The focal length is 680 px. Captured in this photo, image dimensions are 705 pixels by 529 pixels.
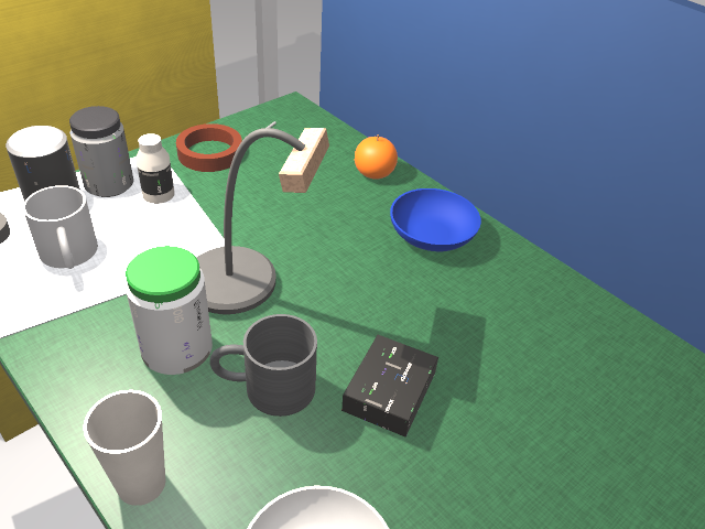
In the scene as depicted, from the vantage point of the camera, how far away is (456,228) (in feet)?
3.163

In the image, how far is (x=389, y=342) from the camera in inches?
30.12

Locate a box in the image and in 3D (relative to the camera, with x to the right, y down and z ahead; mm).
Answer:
(390, 385), at (41, 129, 721)

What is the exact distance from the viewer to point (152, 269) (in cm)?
68.9

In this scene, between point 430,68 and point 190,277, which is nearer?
point 190,277

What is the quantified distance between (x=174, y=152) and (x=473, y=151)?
0.473 meters

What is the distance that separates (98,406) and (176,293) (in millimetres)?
132

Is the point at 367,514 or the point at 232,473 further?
the point at 232,473

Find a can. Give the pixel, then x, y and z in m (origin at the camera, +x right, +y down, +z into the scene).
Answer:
[41, 159], at (-0.398, -0.134, 0.862)

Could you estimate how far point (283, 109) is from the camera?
1.191 m

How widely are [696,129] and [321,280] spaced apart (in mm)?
483

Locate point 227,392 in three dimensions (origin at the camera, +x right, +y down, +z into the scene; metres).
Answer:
(-0.137, 0.140, 0.738)

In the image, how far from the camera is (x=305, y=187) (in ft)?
2.212

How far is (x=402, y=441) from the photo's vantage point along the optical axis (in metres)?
0.706

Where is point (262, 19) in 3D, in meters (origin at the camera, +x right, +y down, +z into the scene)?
(-0.311, -0.850, 2.341)

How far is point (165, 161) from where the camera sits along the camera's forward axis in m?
0.938

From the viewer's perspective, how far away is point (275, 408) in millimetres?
710

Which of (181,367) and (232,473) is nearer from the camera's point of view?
(232,473)

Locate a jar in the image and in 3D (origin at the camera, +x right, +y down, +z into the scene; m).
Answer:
[169,309], at (-0.184, 0.045, 0.677)

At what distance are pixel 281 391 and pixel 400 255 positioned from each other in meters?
0.305
